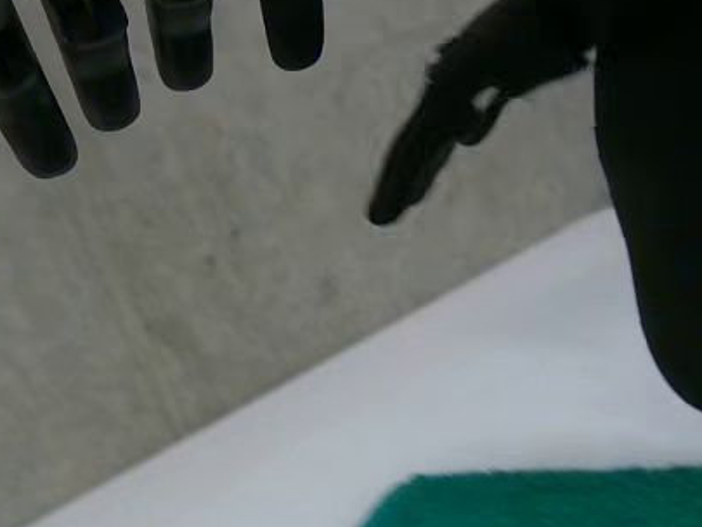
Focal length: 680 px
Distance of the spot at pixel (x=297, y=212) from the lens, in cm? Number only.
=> 74.5
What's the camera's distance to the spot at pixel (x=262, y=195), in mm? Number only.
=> 727
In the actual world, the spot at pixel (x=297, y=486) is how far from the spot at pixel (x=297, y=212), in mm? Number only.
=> 359
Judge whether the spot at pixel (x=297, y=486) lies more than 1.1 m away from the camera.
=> No
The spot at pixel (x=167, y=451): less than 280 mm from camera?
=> No
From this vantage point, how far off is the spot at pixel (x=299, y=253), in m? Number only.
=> 0.744
